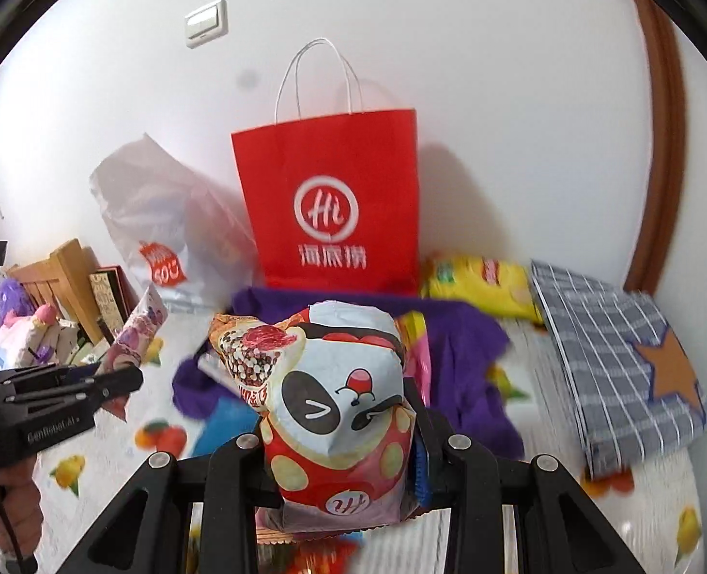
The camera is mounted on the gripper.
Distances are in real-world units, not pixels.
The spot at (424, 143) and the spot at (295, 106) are twenty-one centimetres apart.
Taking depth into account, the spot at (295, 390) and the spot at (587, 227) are fifty-five centimetres apart.
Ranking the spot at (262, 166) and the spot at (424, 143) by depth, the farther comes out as the spot at (424, 143).
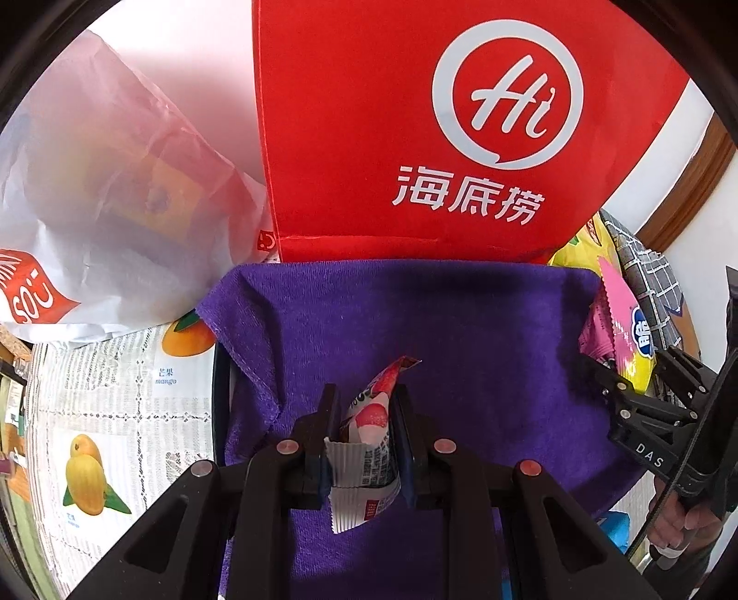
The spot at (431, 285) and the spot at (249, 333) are twelve centimetres apart.
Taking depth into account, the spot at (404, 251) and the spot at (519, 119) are eleven centimetres apart.
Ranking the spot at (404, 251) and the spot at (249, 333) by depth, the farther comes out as the spot at (404, 251).
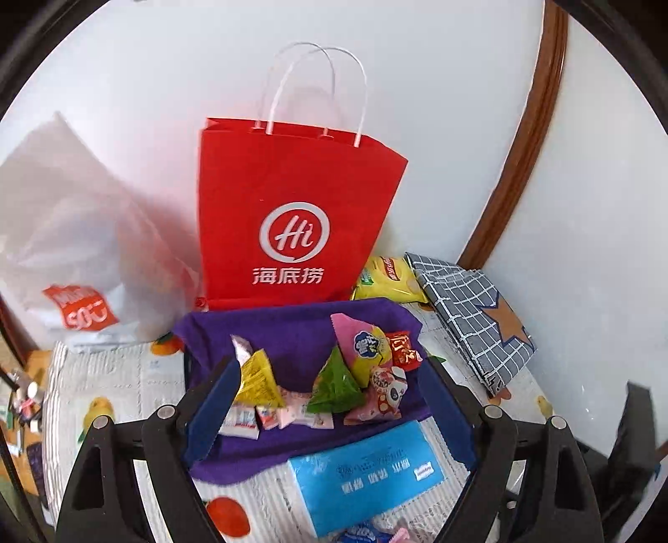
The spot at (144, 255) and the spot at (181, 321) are ten centimetres apart.
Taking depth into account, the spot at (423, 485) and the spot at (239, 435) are twenty-one centimetres apart.
